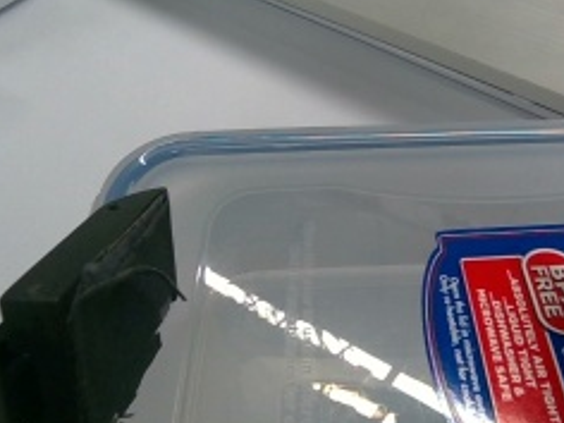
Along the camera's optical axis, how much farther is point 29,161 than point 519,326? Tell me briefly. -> 14 centimetres, approximately.
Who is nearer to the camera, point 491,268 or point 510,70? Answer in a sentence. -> The nearer one is point 491,268.
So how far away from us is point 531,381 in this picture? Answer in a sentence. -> The depth is 9 centimetres.
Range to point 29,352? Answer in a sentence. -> Point 29,352 sits about 7 centimetres away.
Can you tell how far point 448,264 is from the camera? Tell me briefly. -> Around 11 centimetres.
